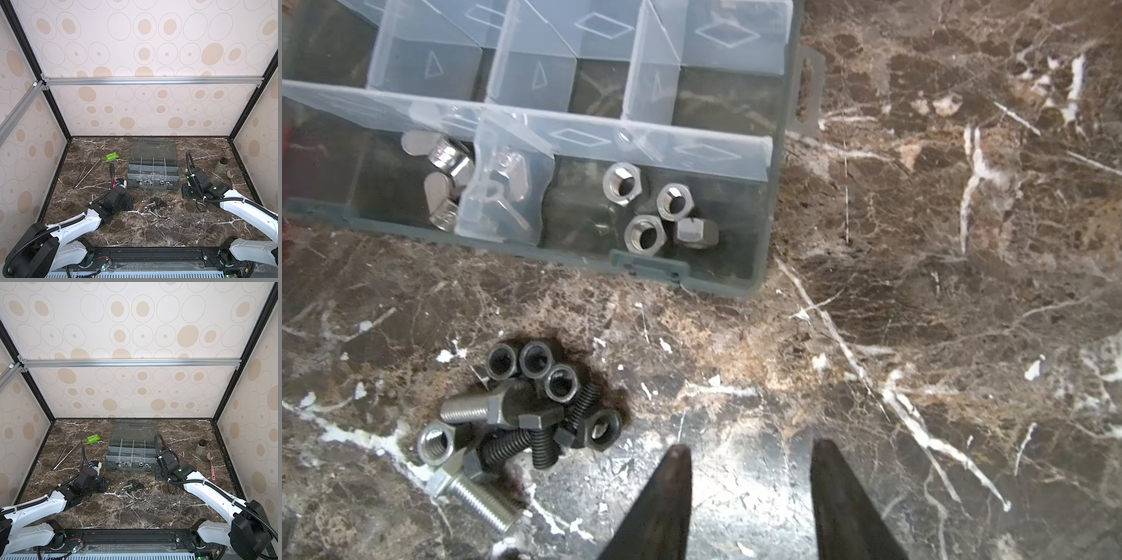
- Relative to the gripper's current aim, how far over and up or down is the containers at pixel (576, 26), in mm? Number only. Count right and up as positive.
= -100, 109
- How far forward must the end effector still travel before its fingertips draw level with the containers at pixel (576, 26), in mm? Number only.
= 180
